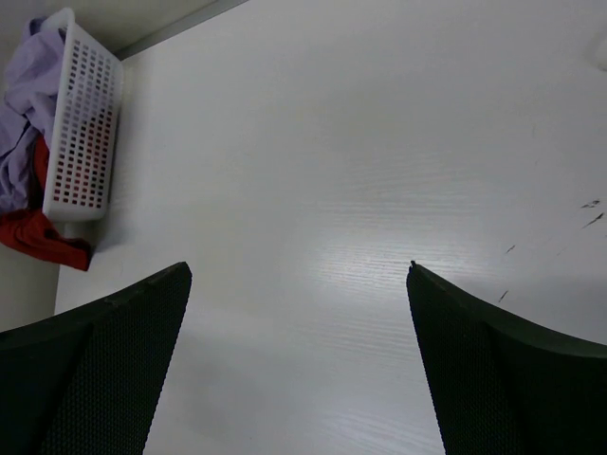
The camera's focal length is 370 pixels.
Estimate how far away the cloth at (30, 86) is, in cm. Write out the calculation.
Real span ≈ 32.0 cm
Edges: (14, 209), (40, 19)
Apparent span = √((40 − 14)² + (209 − 19)²) = 192 px
Depth = focal length × real span / apparent span = 370 × 32.0 / 192 = 61.7 cm
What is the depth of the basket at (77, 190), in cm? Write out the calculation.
Real span ≈ 28.9 cm
Edges: (82, 28), (83, 220)
Apparent span = √((83 − 82)² + (220 − 28)²) = 192 px
Depth = focal length × real span / apparent span = 370 × 28.9 / 192 = 55.7 cm
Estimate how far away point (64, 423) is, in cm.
7.6
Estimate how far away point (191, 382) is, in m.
0.456
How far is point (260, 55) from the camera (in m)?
0.460
